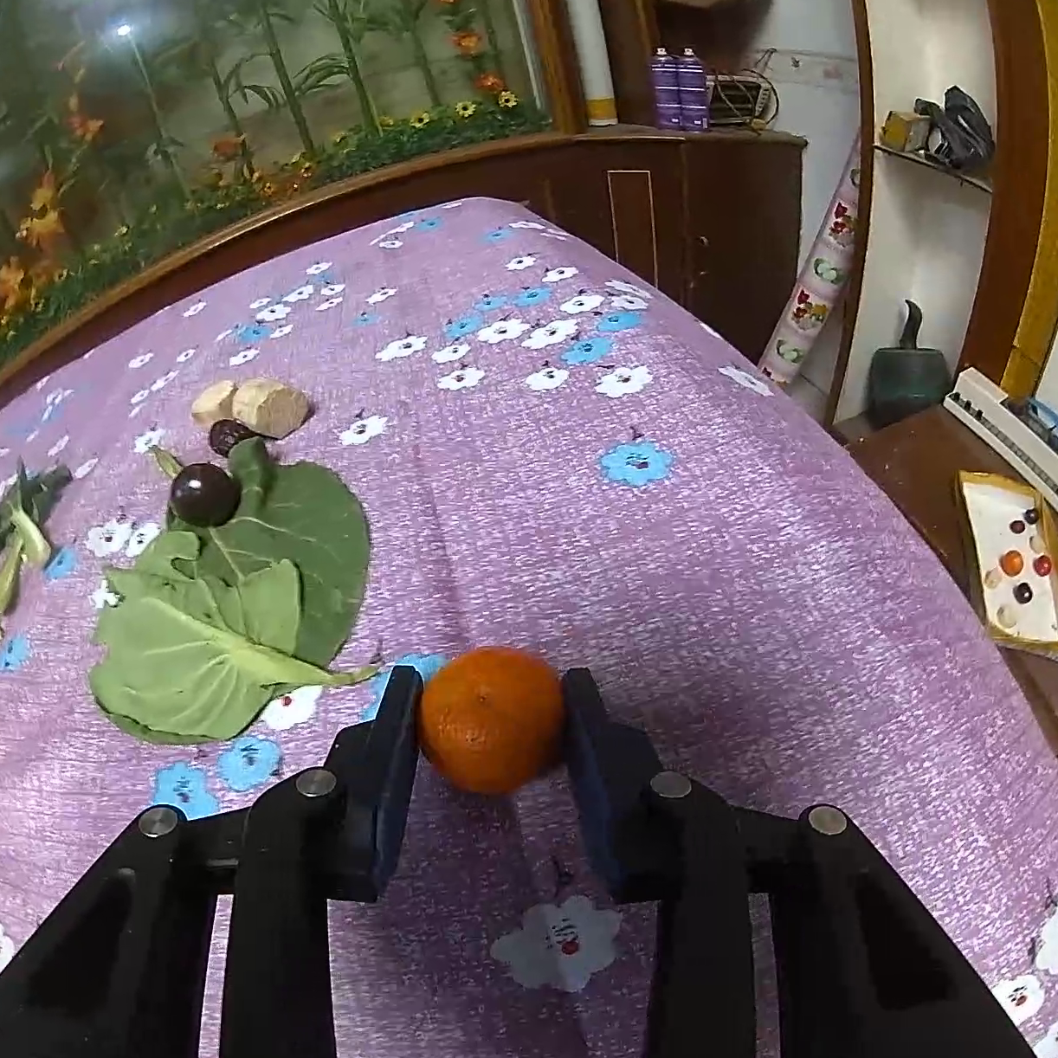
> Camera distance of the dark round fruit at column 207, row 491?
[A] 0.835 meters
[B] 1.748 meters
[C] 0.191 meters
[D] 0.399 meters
C
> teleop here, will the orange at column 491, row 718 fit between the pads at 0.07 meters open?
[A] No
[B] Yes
B
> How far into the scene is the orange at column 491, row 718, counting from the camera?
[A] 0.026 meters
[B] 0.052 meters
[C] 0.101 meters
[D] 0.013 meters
C
